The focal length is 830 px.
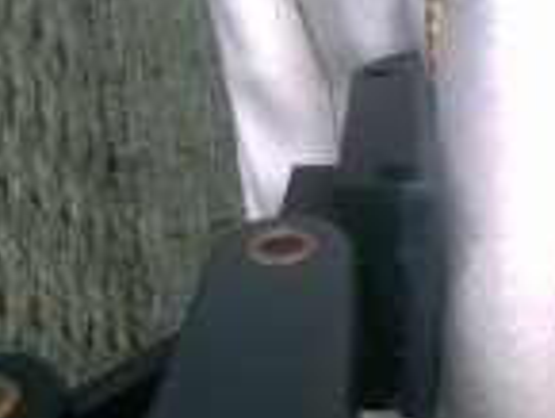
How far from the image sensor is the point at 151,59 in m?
0.23

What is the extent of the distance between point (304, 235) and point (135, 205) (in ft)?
0.48

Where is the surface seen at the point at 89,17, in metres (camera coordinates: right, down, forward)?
(-0.050, -0.053, 0.240)

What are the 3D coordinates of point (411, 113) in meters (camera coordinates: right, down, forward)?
(0.016, -0.011, 0.095)

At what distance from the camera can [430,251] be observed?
8.7 centimetres

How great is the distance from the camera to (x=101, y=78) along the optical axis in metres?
0.23

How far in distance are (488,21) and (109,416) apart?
0.185ft

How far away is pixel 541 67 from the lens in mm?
88

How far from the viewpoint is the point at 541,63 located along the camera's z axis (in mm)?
88

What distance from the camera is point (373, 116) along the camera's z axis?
0.10m

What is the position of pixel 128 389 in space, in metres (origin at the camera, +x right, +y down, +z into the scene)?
(-0.013, 0.016, 0.079)

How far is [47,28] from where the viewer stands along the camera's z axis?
0.21 m

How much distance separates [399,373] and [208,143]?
0.462 feet

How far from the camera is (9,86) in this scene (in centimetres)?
18.4

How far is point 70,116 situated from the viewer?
20.7 cm
